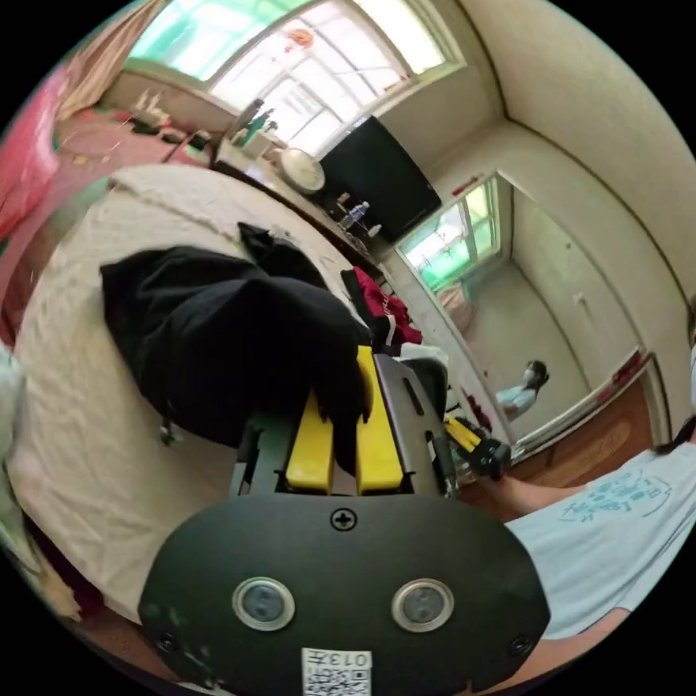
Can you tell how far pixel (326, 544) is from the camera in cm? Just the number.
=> 4.0
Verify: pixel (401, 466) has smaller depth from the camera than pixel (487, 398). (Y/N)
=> Y
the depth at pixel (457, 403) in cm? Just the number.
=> 116.7
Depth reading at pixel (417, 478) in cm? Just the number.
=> 6.0
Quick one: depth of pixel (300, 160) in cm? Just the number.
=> 101.5
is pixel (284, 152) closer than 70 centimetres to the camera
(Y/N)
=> N
